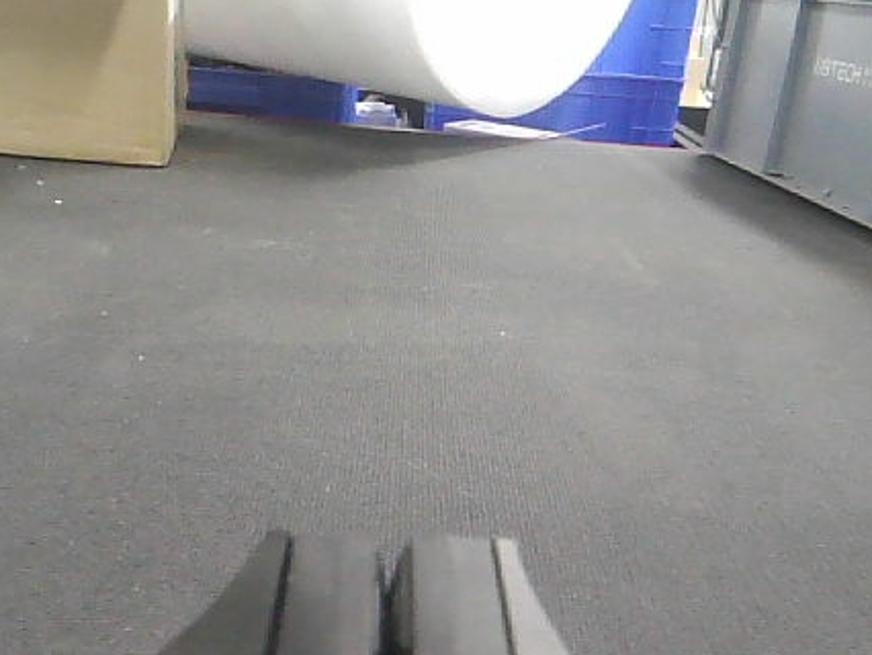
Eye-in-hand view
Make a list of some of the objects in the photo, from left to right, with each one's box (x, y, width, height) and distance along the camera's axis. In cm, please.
1. blue plastic crate: [188, 66, 170, 57]; 129.0 cm
2. blue plastic crate: [428, 76, 256, 69]; 153.3 cm

